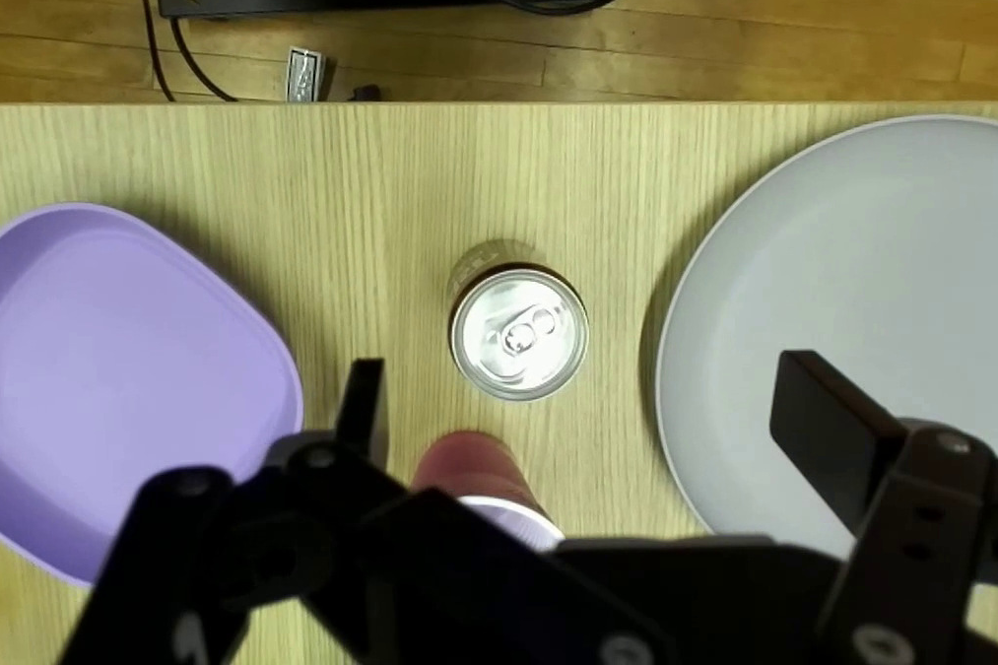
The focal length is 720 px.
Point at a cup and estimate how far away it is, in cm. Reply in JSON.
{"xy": [467, 466], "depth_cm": 32.6}
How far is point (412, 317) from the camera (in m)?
0.39
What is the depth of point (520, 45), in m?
1.06
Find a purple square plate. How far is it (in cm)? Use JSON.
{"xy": [99, 372], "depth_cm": 39.2}
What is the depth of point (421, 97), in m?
1.08
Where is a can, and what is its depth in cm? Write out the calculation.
Location: (520, 318)
Edge pixels: (449, 320), (587, 320)
Apparent size = 587 - 449 = 138 px
True size ≈ 5.4 cm
Distance from the camera = focal length · true size / apparent size = 720 · 5.4 / 138 = 28.2 cm
